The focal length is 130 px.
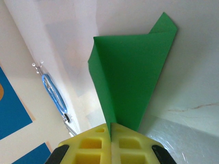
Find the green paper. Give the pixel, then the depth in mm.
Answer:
(133, 78), 113 mm

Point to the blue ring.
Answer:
(53, 92)

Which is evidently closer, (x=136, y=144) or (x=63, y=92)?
(x=136, y=144)

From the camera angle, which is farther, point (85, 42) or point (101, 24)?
point (85, 42)

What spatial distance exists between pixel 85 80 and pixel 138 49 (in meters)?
0.133

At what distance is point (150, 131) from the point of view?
13.4 cm

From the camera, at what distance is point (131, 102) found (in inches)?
4.98

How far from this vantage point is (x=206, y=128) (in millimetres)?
85

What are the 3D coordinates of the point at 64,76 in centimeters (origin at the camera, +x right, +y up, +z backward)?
(-10.0, 1.4, -30.4)

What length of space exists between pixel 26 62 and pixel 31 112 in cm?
23.7

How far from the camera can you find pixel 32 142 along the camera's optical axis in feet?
2.088

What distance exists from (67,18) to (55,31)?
67 mm

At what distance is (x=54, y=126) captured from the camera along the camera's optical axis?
0.691 m

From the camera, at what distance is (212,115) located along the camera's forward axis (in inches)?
3.07

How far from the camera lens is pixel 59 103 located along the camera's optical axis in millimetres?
521

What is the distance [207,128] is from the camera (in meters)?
0.084

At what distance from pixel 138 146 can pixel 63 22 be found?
18.2cm

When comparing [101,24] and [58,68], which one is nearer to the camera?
[101,24]

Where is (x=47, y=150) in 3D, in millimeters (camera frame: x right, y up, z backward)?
(-310, -346, -676)
